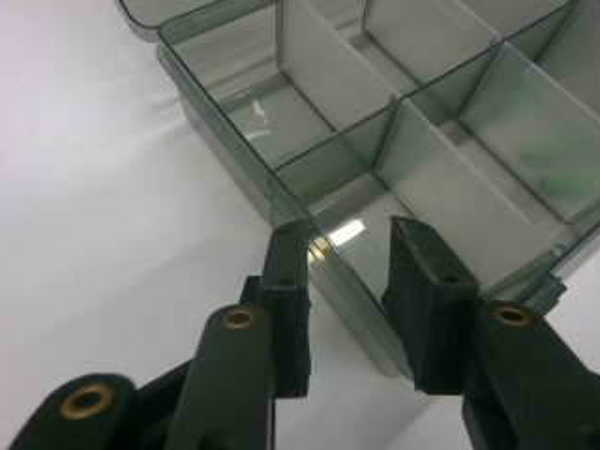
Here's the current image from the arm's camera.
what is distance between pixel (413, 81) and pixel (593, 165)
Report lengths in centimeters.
Approx. 8.2 cm.
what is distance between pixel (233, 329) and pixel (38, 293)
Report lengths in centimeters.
Approx. 10.3 cm.
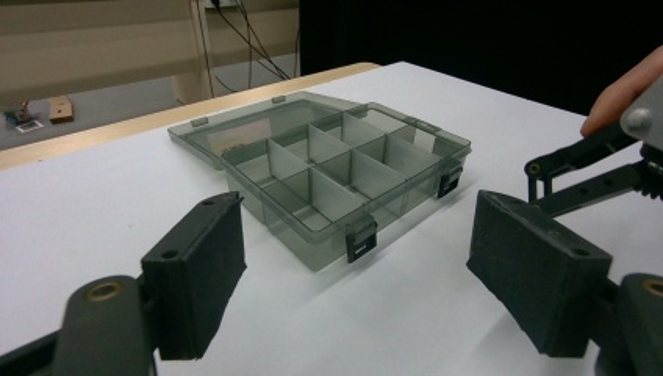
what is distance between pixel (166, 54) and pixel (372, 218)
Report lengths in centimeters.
Approx. 160.0 cm.
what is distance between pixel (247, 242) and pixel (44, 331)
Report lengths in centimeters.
Approx. 13.1 cm.
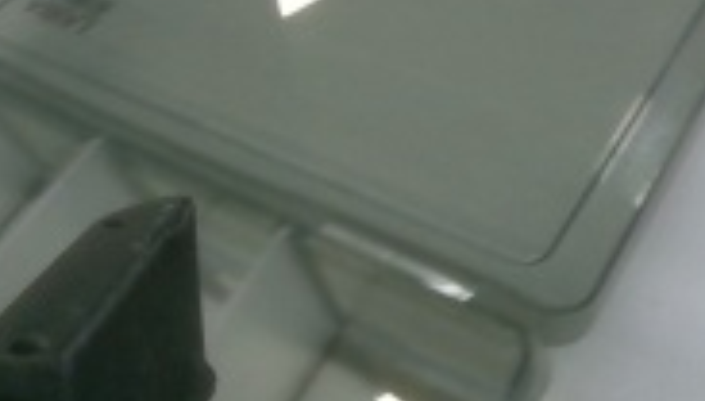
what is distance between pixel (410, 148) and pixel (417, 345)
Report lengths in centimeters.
Approx. 5.2 cm.
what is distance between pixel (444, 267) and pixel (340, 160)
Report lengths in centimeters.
Approx. 4.1 cm.
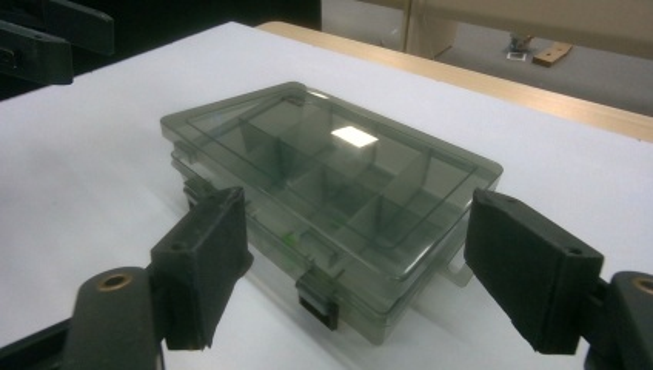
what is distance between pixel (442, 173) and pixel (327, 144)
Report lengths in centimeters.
Approx. 11.1 cm.
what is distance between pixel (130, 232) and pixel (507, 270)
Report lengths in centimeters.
Approx. 25.4 cm.
